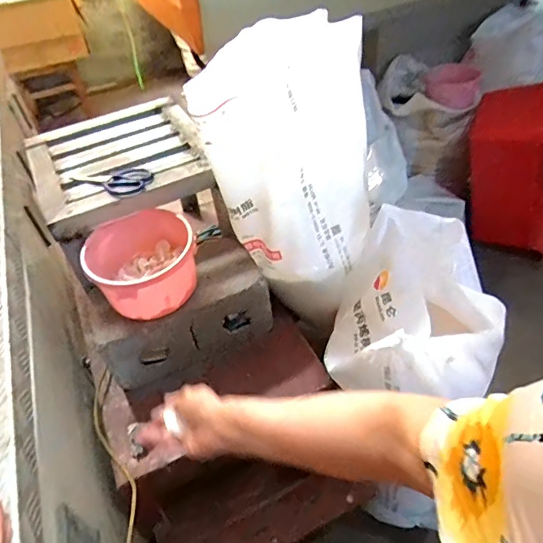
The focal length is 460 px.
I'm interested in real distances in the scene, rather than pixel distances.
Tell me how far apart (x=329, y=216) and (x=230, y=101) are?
33.6 cm

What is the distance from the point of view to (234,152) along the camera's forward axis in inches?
32.63

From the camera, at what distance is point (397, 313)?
0.90 meters

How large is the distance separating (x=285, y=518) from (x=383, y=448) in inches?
30.45

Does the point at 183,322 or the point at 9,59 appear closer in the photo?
the point at 183,322

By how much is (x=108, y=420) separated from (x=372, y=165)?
1239 mm

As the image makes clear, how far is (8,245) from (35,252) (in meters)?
0.28

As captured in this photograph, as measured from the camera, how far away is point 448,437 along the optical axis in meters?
0.30

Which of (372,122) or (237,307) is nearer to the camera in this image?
(237,307)

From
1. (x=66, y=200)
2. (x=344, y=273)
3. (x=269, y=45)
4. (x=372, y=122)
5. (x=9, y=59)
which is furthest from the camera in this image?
(x=9, y=59)

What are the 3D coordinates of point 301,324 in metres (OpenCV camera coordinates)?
(0.076, 0.132, 1.151)

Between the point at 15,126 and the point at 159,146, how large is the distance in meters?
0.69

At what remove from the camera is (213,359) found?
1026mm

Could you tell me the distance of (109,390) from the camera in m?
1.00

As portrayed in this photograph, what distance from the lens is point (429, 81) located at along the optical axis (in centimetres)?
197.5

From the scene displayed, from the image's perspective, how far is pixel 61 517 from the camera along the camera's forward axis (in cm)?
64.7

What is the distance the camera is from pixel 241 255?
101.2 cm

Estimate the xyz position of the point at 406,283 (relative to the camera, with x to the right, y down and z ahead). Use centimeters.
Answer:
(29.8, 2.5, 101.6)

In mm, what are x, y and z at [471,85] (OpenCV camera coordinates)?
(852, -793, 1970)

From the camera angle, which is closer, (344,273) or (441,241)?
(441,241)

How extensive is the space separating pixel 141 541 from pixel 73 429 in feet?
1.07

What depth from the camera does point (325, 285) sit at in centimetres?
103.5

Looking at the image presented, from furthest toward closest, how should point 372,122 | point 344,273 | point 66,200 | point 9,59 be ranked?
point 9,59, point 372,122, point 344,273, point 66,200
